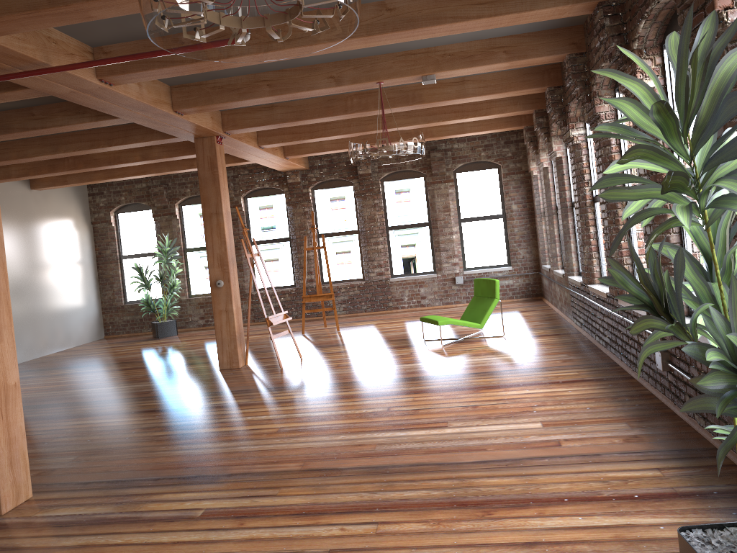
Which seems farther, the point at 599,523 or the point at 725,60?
the point at 599,523

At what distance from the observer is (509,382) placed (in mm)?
6105

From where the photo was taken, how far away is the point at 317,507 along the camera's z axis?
12.0 ft

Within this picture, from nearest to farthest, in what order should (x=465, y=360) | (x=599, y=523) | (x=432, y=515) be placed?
(x=599, y=523), (x=432, y=515), (x=465, y=360)

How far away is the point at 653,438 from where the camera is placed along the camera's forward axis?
4.21 meters

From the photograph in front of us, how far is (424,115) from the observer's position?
9.44m

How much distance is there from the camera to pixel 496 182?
42.0ft

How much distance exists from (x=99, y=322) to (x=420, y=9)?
11280 mm

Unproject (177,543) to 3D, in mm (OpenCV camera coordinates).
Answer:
(-1017, 1577, 3395)

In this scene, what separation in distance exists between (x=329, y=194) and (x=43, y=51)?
8676 mm

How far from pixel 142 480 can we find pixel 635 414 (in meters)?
3.59

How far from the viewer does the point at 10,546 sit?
357 centimetres

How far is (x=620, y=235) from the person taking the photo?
2155 mm

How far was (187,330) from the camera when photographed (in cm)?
1359

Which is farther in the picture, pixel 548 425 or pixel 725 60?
pixel 548 425

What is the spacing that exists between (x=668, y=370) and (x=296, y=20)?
3792 millimetres

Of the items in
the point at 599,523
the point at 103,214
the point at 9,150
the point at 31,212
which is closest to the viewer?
the point at 599,523

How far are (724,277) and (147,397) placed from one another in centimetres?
639

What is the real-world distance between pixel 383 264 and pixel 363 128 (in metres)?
4.05

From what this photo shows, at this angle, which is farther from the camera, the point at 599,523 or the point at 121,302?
the point at 121,302

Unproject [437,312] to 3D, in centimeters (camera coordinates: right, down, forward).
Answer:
(133, 124, 1218)

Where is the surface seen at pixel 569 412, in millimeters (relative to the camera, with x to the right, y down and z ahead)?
(1568, 1287, 4969)

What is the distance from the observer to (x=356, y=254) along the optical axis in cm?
1322
